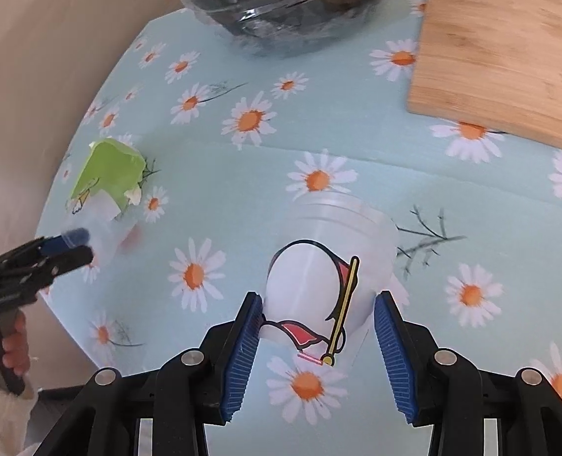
[request] Along the viewing direction, how far away is pixel 406,197? Roughly is fine.
[reply] about 0.20 metres
[request] How far off is pixel 72,112 from whoever took this picture? Roughly is fine.
[reply] about 0.50 metres
[request] Say the depth of pixel 195,21. Roughly is fine.
[reply] about 0.43 metres
[request] Estimate depth: pixel 506,113. Roughly is fine.
[reply] about 0.17 metres
[request] Camera-to-pixel 493,321 range? Roughly is fine.
[reply] about 0.16 metres
